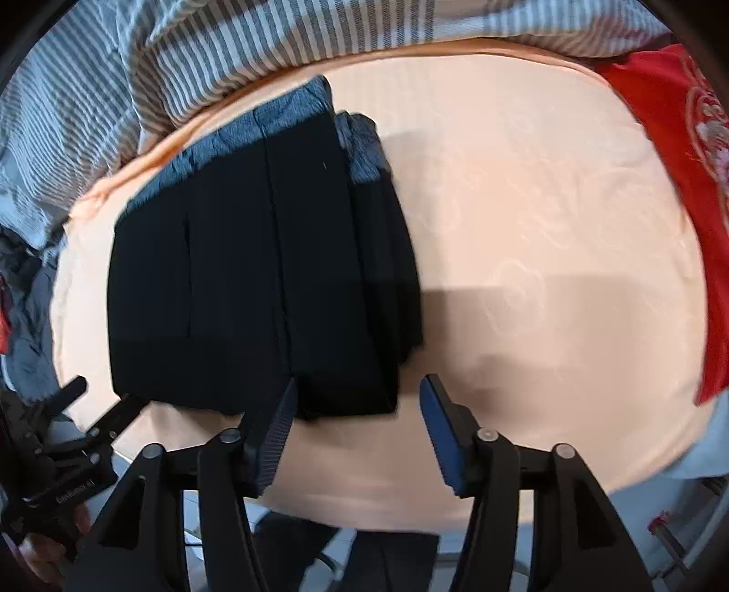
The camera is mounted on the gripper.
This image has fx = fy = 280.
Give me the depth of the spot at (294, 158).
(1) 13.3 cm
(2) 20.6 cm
1
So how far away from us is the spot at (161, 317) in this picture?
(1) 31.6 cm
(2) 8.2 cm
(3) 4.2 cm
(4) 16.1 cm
4
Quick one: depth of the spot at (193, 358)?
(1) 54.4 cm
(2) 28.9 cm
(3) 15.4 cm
3
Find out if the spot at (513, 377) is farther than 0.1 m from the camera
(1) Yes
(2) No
1
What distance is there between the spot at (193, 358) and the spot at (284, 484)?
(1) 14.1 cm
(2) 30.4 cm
1
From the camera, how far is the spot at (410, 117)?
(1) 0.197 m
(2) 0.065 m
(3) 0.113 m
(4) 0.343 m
1
